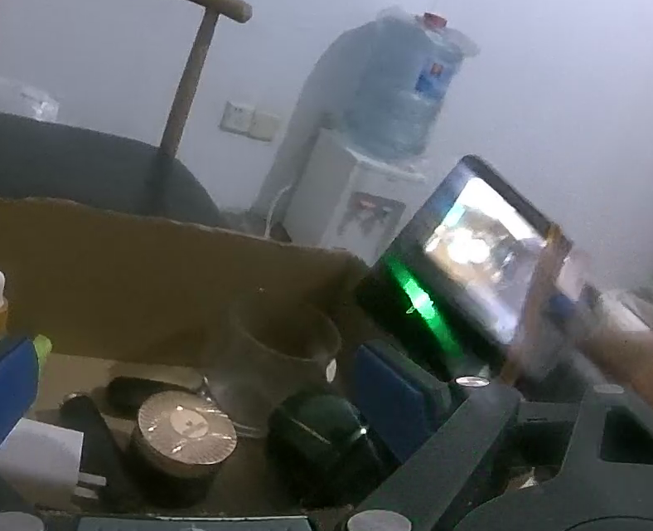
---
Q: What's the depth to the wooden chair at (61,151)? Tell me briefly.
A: 0.79 metres or so.
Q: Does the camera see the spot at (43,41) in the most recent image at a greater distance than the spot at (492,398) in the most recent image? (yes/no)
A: yes
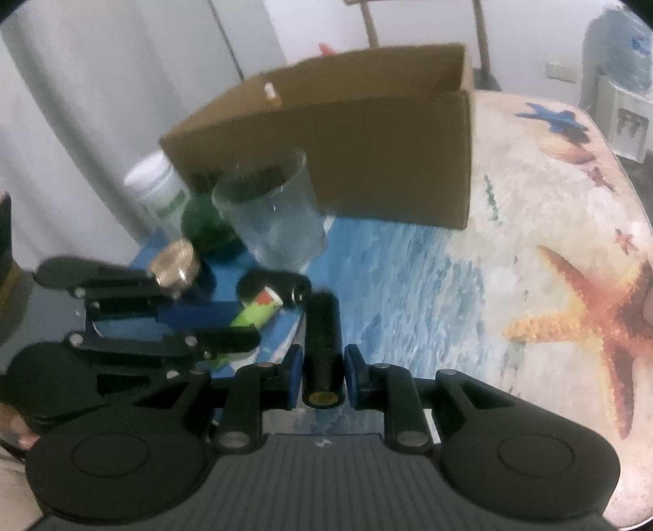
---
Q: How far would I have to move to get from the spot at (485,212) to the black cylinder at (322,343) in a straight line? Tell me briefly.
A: About 0.18 metres apart.
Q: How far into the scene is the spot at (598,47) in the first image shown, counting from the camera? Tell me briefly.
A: The camera is 2.00 metres from the spot at (598,47) in the first image shown.
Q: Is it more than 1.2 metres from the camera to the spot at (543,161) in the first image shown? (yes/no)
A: yes
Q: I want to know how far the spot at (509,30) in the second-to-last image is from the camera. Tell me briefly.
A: 1.82 metres.
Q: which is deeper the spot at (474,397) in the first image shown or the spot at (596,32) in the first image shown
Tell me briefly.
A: The spot at (596,32) in the first image shown.
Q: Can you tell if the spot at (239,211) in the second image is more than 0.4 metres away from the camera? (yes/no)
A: no
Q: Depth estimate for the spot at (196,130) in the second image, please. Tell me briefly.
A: About 0.24 metres.
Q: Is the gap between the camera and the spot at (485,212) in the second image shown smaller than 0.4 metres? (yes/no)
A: yes
